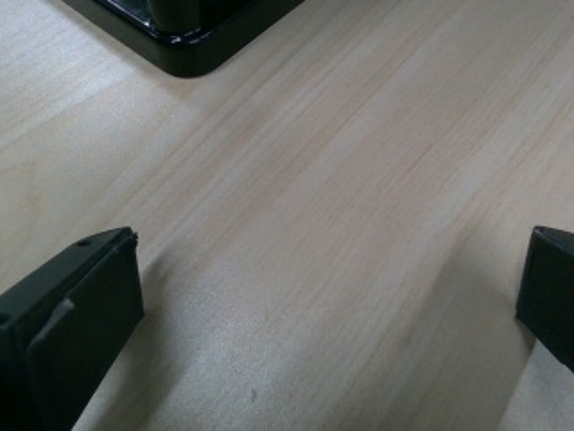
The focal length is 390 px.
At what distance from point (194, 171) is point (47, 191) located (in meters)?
0.04

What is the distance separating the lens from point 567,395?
0.287 ft

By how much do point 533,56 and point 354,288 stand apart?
0.11 meters

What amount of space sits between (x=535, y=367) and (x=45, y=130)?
15.2 centimetres

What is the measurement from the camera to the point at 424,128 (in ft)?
0.40

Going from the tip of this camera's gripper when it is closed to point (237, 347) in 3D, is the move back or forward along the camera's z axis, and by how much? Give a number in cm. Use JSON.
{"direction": "back", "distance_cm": 1.9}

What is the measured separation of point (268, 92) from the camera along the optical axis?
12.9cm

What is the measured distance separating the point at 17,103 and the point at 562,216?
0.17m

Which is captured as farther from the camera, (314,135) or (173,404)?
(314,135)

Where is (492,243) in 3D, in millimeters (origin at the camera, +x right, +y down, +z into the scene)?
(56, 8, 105)

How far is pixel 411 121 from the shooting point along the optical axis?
12.4 centimetres

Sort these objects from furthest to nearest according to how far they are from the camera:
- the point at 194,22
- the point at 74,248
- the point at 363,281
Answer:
1. the point at 194,22
2. the point at 363,281
3. the point at 74,248

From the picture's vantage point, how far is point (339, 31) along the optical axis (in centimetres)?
14.3

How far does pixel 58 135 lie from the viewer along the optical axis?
12.2cm

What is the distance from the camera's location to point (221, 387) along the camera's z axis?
0.09 m

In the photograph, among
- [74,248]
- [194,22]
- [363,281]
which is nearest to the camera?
[74,248]

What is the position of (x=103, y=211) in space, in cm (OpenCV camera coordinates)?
(-5.2, -0.1, 11.0)

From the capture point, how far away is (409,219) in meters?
0.11

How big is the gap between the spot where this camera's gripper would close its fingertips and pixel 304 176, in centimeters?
1.9

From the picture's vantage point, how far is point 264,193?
0.11 meters

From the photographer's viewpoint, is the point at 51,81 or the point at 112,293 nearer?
the point at 112,293

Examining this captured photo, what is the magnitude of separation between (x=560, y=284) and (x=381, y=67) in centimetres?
9.2

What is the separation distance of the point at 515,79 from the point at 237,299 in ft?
0.39

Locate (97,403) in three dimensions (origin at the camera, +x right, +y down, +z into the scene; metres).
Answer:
(-0.043, 0.042, 0.088)

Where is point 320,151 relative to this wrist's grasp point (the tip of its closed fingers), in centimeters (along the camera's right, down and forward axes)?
(-0.1, -2.6, 0.6)

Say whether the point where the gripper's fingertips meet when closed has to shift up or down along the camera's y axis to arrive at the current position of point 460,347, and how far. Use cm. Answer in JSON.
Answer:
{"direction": "down", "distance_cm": 2.5}

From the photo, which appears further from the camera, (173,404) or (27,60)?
(27,60)
